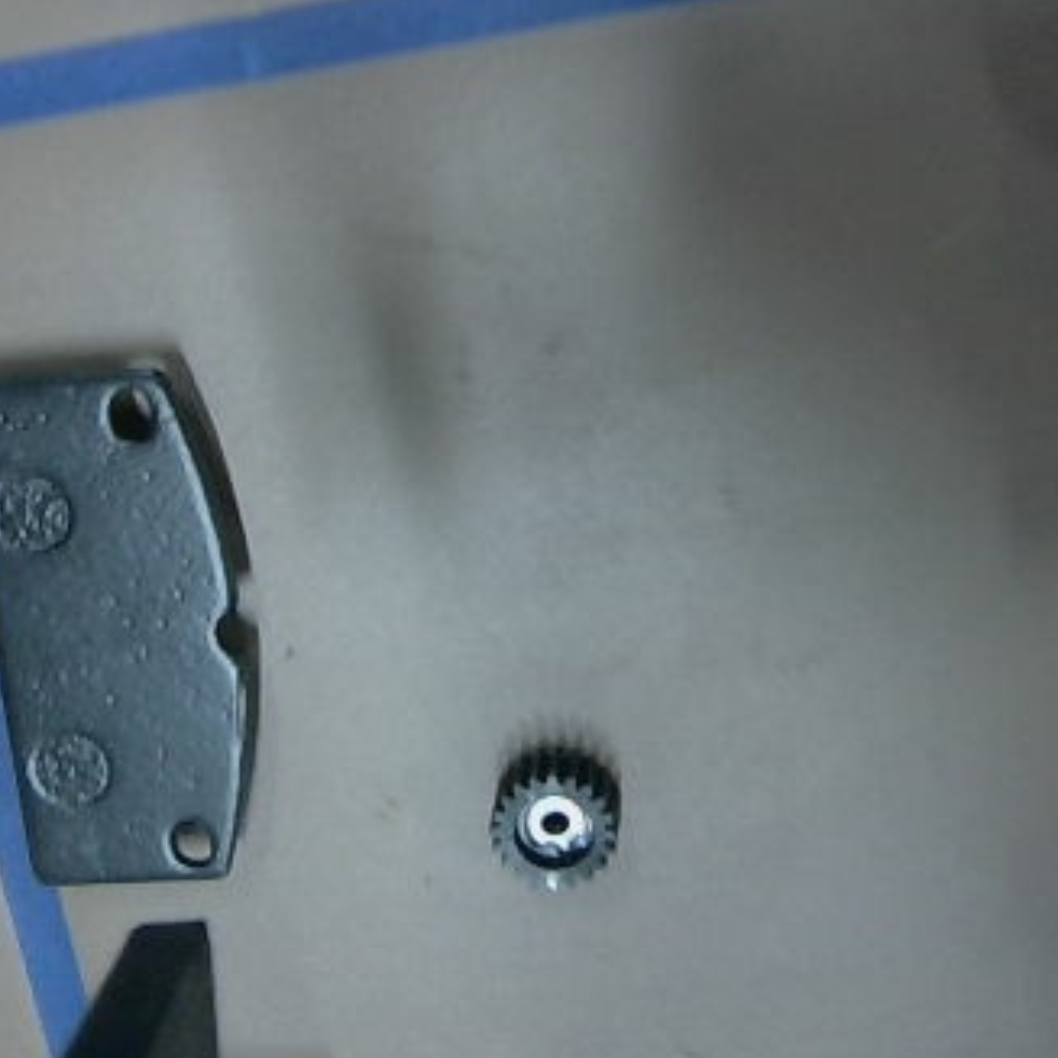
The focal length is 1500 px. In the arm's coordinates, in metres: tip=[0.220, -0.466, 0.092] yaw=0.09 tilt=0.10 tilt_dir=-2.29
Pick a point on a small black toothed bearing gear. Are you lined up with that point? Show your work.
Small black toothed bearing gear: at (554, 800)
Where the gripper would land: (663, 655)
Offset right in the picture ≈ -0.018 m
Offset up in the picture ≈ -0.022 m
Picture right, in the arm's axes = (cos(yaw), sin(yaw)) = (cos(0.09), sin(0.09)) = (0.996, 0.090)
Picture up, in the arm's axes = (-sin(yaw), cos(yaw)) = (-0.090, 0.996)
Move = offset right * picture right + offset up * picture up = -0.018 * (0.996, 0.090) + (-0.022) * (-0.090, 0.996) = (-0.016, -0.024) m
Goal = tip + move = (0.220, -0.466) + (-0.016, -0.024) = (0.204, -0.490) m
Length of the move = sqrt((-0.016)^2 + (-0.024)^2) = 0.029 m
Lined up (within 0.02 m)? 0.029 >= 0.02, so no
